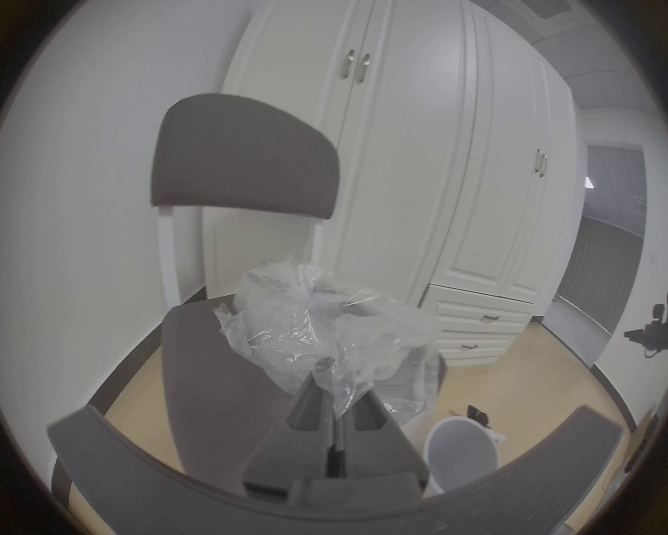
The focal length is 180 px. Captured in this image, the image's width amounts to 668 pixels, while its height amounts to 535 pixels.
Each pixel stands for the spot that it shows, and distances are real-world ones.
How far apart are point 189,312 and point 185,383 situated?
139 millimetres

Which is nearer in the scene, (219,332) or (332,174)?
(219,332)

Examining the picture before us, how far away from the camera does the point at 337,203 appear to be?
1.625 feet

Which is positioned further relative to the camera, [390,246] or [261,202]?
[390,246]

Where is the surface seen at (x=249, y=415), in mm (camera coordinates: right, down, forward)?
(-83, 146, 139)

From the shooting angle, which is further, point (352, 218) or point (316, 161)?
point (352, 218)

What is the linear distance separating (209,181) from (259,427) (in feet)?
1.076

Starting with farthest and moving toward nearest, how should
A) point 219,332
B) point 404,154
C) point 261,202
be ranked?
1. point 404,154
2. point 261,202
3. point 219,332

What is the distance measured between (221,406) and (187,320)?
6.31 inches

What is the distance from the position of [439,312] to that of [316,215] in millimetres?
574

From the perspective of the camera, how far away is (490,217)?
1.631 feet

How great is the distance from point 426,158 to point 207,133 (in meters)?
0.532

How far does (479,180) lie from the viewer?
45.3 cm

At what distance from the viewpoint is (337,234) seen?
0.528 m

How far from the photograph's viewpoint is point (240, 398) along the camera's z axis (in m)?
0.152

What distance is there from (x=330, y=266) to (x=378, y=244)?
162 mm

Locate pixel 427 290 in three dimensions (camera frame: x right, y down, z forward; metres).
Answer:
(0.332, 0.077, 0.591)

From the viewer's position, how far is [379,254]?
0.550 metres

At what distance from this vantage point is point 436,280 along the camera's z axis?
0.584m

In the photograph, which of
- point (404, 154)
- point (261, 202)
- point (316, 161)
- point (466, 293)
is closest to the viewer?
point (261, 202)

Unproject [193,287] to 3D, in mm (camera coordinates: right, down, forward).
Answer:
(-740, 101, 808)

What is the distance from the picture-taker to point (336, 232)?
20.72 inches

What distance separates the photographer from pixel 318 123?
1.346 ft
